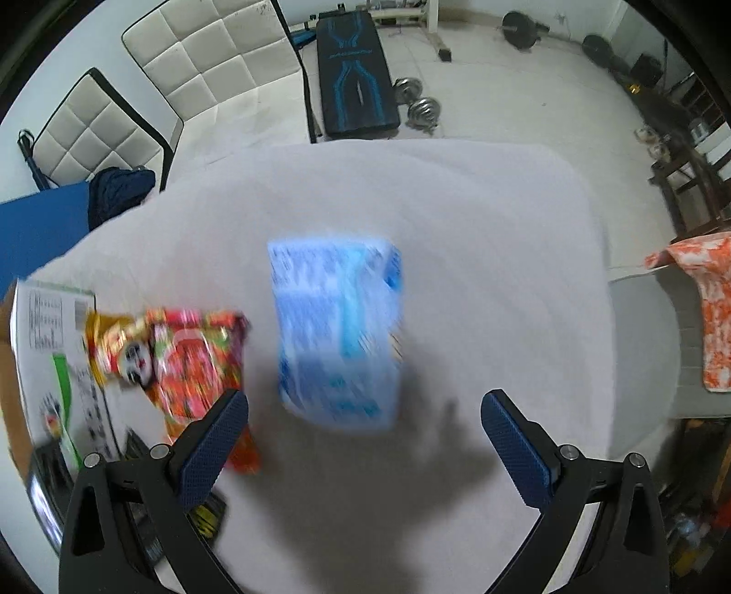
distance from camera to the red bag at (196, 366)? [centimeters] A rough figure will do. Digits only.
14
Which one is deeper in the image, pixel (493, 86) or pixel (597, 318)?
pixel (493, 86)
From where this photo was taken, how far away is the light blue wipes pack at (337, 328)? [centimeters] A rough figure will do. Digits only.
12
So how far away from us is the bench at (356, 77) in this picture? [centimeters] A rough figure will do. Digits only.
85
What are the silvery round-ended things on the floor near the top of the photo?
Dumbbells
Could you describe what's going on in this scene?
A gripper's two dark jaws reach over a pale tabletop where a blurry light blue package sits in the middle. Colourful packets and a box are gathered on the left. Behind the table are white quilted chairs and some exercise gear on a tiled floor.
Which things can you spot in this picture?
I can see a light blue package, a red patterned packet, a small yellow packet with a panda face, a white and green box, quilted chairs, a padded bench, weights and an orange and white cloth.
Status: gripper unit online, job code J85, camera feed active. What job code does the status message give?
The job code is J85.
